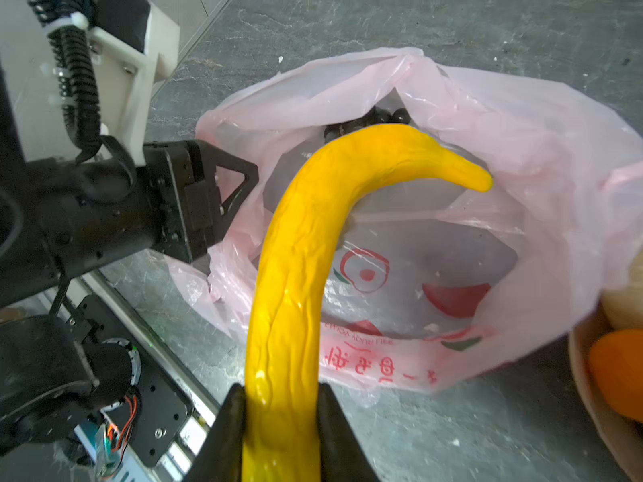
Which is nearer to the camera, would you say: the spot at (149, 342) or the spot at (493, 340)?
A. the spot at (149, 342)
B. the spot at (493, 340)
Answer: B
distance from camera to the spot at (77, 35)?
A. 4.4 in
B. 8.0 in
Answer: A
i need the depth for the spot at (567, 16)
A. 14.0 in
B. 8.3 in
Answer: A
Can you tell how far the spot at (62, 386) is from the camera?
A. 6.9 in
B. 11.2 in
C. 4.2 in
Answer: A
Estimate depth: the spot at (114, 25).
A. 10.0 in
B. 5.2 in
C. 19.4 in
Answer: B
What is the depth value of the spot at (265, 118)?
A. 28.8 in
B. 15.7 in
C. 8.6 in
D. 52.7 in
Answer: C
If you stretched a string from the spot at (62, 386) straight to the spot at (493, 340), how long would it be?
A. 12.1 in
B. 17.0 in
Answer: A
